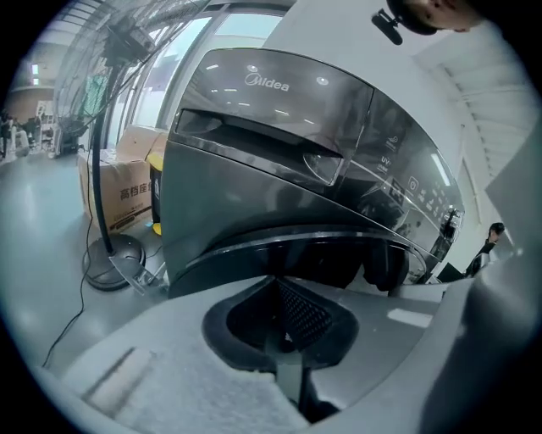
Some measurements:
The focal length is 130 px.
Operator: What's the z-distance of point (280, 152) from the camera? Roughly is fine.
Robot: 105 mm
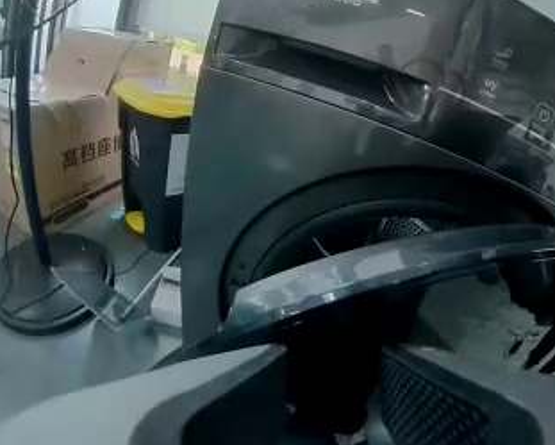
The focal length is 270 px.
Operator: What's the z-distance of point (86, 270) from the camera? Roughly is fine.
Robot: 802 mm
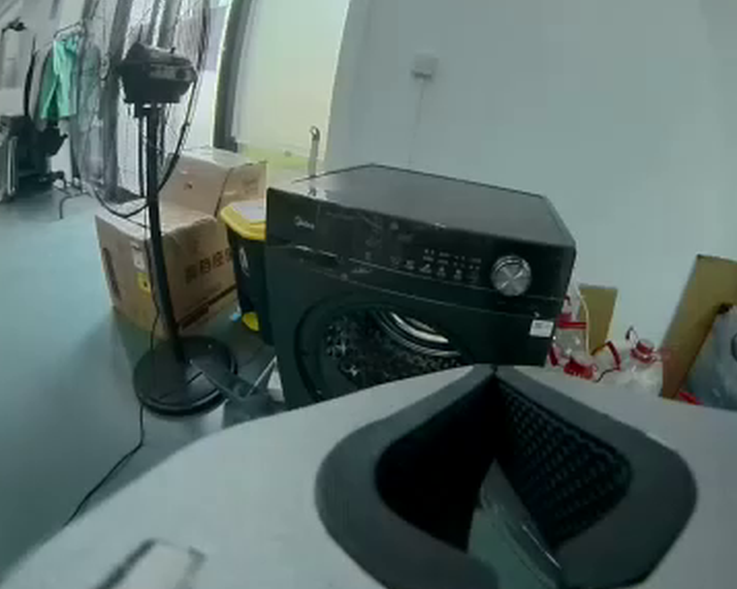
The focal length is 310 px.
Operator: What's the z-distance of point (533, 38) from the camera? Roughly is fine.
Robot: 767 mm
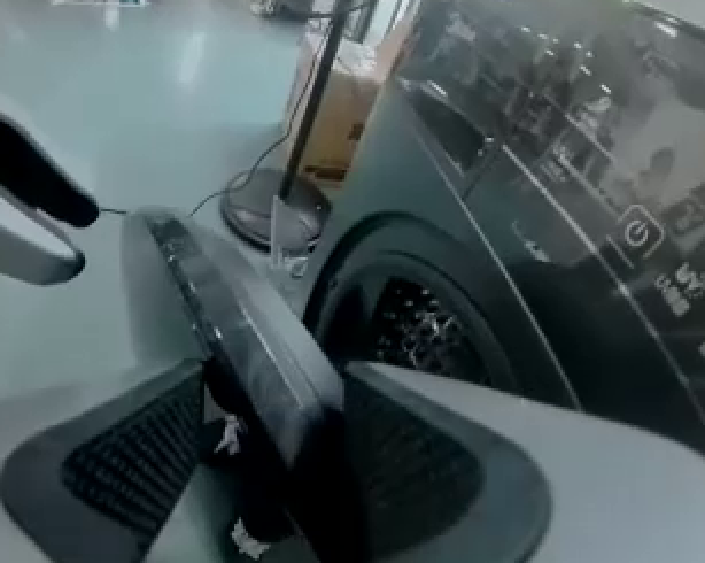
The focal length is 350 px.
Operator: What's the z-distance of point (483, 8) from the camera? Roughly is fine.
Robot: 191 mm
